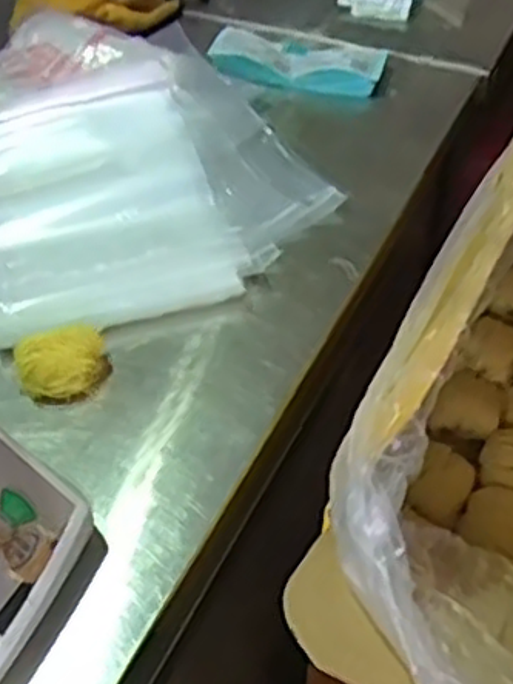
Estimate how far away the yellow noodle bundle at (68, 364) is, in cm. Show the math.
Opposite edges: (14, 364), (111, 364)
Actual size ≈ 7.2 cm
Size in pixels = 111 - 14 = 97 px
Focal length ≈ 900 px
Distance from the camera = focal length * actual size / size in pixels = 900 * 7.2 / 97 = 66.8 cm
